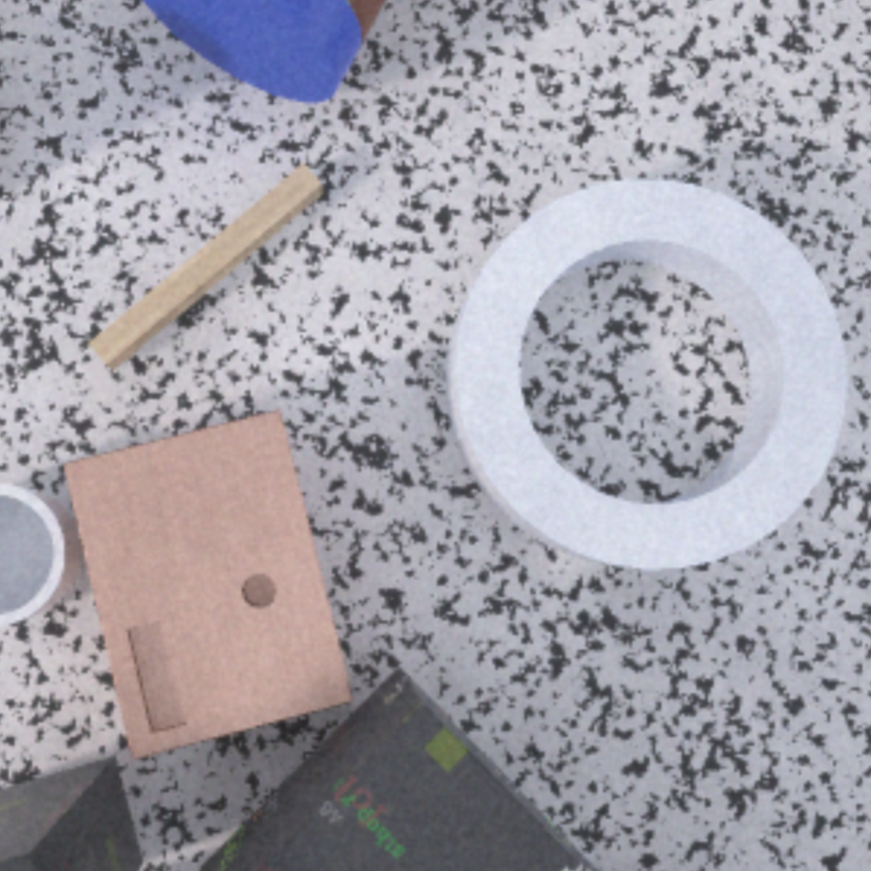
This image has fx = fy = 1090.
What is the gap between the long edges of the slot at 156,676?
approx. 0.9 cm
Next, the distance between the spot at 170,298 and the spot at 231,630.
approx. 10.0 cm
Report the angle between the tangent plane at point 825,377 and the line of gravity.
approx. 90 degrees
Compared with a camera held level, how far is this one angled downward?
approx. 82 degrees
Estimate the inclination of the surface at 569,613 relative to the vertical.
approx. 90 degrees
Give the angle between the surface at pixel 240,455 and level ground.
approx. 0 degrees
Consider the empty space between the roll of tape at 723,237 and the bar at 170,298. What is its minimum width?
approx. 5.4 cm
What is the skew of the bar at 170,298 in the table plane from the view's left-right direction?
approx. 42 degrees
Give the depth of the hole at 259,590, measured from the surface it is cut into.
approx. 1.1 cm
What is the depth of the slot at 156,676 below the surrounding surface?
approx. 0.4 cm
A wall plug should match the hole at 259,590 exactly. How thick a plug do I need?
approx. 0.9 cm
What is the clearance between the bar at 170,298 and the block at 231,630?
approx. 2.8 cm
